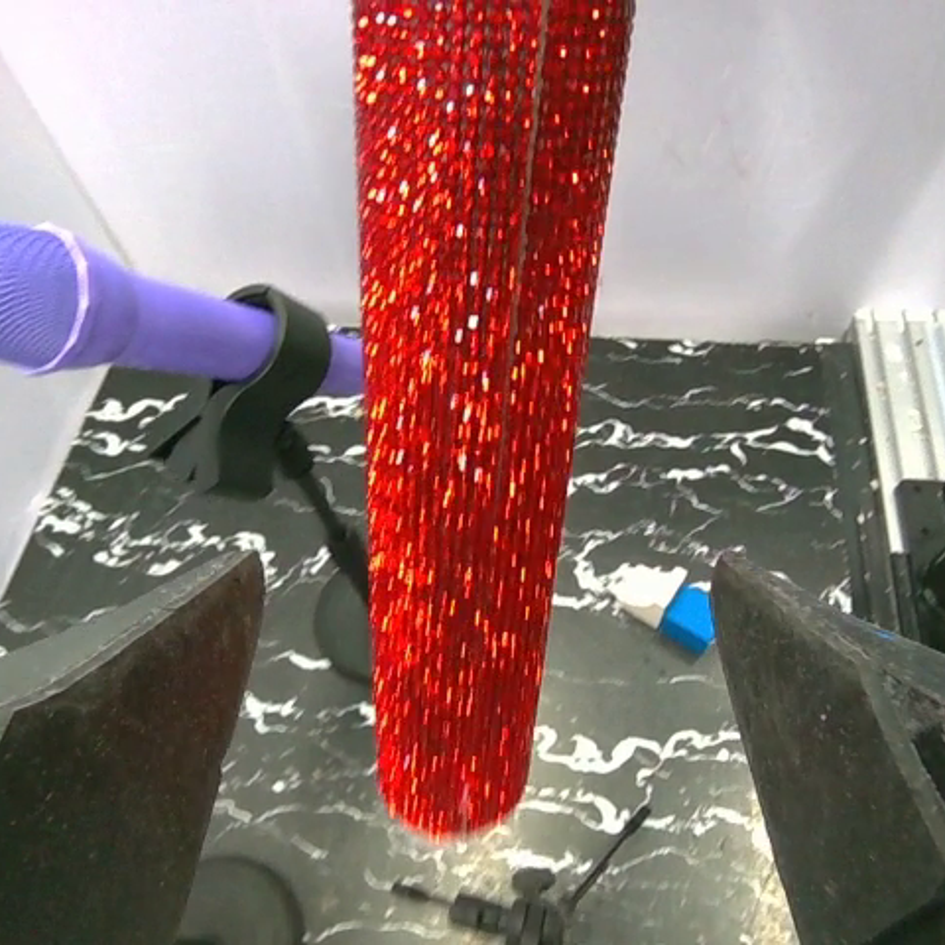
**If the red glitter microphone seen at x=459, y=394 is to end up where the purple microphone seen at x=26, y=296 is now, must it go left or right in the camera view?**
Left

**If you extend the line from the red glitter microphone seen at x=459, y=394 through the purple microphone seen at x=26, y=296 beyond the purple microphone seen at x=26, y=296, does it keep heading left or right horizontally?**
Left

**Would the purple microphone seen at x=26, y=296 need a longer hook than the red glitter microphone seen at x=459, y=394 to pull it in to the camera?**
Yes

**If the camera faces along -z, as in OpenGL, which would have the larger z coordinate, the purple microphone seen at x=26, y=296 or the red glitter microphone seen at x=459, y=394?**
The red glitter microphone

